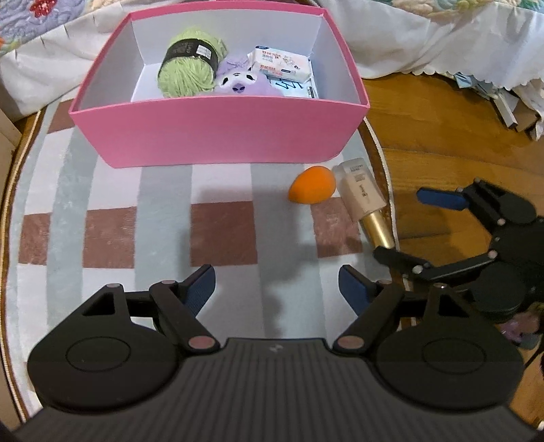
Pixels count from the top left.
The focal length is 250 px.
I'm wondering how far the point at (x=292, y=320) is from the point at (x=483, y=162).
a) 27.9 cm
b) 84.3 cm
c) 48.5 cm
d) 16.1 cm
c
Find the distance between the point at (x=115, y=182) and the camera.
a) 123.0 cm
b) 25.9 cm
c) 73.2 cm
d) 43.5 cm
b
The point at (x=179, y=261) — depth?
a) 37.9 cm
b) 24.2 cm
b
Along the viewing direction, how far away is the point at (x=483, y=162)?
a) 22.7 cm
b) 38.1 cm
b
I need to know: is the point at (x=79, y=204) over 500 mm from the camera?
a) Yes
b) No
b
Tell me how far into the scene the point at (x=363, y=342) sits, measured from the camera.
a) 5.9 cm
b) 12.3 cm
a
